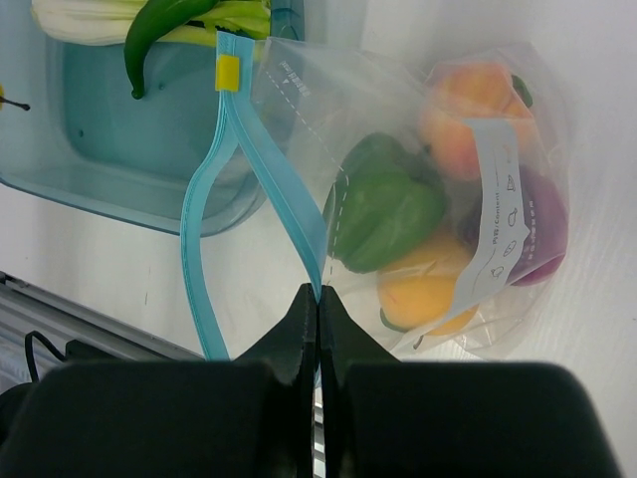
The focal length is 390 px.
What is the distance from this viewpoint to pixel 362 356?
0.270 ft

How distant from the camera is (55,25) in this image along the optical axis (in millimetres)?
386

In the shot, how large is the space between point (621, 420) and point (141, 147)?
1.680 feet

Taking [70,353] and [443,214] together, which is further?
[70,353]

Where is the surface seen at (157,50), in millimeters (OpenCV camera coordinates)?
(-170, -199, 398)

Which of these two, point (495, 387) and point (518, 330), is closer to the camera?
point (495, 387)

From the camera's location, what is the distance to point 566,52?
27.6 cm

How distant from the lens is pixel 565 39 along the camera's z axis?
0.275 metres

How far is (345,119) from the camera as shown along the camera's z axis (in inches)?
13.13

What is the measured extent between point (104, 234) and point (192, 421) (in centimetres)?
50.9

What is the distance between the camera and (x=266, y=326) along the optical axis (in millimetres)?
407

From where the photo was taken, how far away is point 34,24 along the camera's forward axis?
1.448 ft

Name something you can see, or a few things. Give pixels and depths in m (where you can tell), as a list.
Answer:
- zipper (284, 198)
- yellow slider (229, 72)
- bag (398, 110): 0.316 m

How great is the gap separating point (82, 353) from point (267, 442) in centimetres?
58.0

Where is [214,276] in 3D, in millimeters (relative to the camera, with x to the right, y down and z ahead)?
(-116, 36, 420)

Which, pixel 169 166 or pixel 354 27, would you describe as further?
pixel 169 166

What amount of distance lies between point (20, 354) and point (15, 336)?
0.090ft

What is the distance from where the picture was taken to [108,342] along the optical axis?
0.496 m
